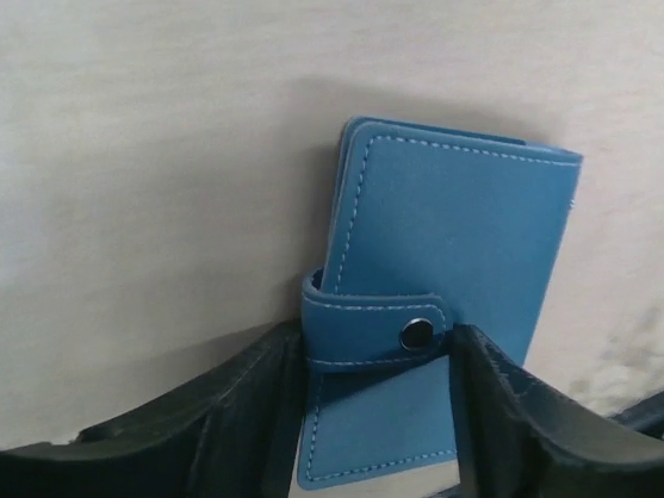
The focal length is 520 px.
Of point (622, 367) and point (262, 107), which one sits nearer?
point (262, 107)

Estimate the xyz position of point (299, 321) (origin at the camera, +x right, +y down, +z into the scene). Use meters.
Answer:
(-0.008, 0.019, 0.138)

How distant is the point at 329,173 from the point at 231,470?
8.0 cm

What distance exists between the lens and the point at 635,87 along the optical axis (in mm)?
161

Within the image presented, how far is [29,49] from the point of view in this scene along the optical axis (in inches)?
4.34

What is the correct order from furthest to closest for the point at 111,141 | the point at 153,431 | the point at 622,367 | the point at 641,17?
the point at 622,367 → the point at 641,17 → the point at 111,141 → the point at 153,431

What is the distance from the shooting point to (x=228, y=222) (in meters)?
0.137

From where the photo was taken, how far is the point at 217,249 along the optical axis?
0.455 ft

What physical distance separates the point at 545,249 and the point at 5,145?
134 mm

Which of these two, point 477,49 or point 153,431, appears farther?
point 477,49

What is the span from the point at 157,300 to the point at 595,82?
0.479ft

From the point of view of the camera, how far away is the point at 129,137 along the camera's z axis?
12.2 cm

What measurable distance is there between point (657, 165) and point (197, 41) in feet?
0.537

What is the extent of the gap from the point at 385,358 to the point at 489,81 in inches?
3.30

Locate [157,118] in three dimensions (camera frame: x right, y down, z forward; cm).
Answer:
(-3.9, -3.0, 12.2)

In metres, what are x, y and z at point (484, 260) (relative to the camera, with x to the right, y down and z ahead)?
(0.042, 0.003, 0.137)

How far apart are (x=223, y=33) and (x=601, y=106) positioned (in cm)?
12.0

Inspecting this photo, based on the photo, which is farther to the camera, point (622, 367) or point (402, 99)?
point (622, 367)

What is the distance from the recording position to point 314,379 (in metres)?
0.136

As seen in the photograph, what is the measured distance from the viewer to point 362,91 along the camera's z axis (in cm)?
13.4

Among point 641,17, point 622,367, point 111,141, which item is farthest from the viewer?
point 622,367

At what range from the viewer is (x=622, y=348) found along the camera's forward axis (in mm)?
215

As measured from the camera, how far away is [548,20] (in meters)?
0.142
